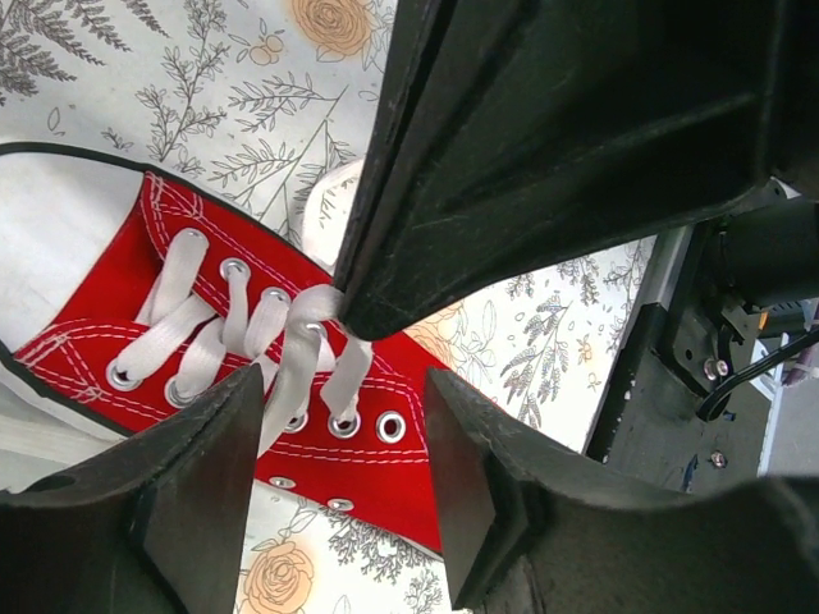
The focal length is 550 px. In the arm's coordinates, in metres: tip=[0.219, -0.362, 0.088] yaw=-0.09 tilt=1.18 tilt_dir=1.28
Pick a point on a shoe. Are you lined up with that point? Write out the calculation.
Shoe: pixel (110, 288)
Going straight down, the gripper lands at: (322, 387)
Offset right in the image ≈ -0.060 m
Offset up in the image ≈ 0.027 m
Image right, in the arm's axes = (cos(yaw), sin(yaw)) = (cos(-0.09), sin(-0.09)) = (0.996, -0.090)
Image up, in the arm's axes = (-sin(yaw), cos(yaw)) = (0.090, 0.996)
Move = offset right × image right + offset up × image up = -0.060 × (0.996, -0.090) + 0.027 × (0.090, 0.996) = (-0.057, 0.032) m
New position = tip + move = (0.219, -0.362) + (-0.057, 0.032) = (0.162, -0.330) m
Distance to move = √((-0.057)² + 0.032²) = 0.065 m
Lined up (within 0.02 m)? 0.065 ≥ 0.02, so no
